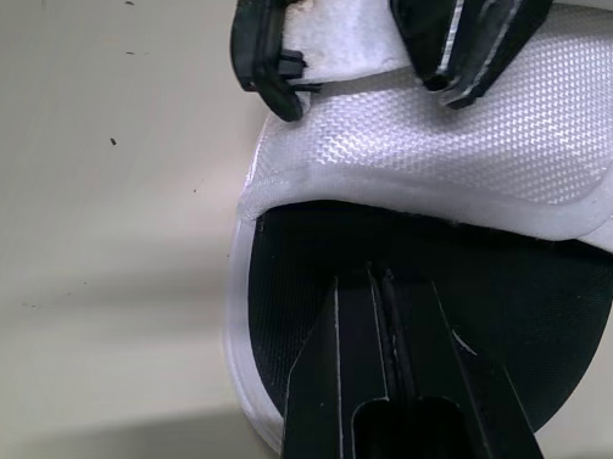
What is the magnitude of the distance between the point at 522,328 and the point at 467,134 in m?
0.049

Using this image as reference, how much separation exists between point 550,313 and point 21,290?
4.66 inches

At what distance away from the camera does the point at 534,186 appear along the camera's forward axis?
0.281 ft

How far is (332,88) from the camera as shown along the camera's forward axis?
3.67 inches

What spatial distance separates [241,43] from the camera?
87mm

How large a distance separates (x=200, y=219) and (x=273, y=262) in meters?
0.023

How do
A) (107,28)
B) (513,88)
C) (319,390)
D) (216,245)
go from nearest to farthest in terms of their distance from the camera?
1. (319,390)
2. (513,88)
3. (216,245)
4. (107,28)

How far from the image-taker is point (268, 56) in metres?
0.085

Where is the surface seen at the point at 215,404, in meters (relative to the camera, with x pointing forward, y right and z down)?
(0.101, -0.019, 0.037)

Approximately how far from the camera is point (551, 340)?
107mm

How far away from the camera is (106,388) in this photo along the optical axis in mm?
98

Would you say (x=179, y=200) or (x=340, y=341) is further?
(x=179, y=200)

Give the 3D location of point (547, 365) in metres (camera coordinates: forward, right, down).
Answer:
(0.106, 0.056, 0.032)

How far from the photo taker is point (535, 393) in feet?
0.343

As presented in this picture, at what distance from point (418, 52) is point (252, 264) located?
0.205ft

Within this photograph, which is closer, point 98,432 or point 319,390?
point 319,390

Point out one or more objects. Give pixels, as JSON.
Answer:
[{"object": "black sole", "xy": [432, 261]}]

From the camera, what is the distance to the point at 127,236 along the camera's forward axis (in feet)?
0.376
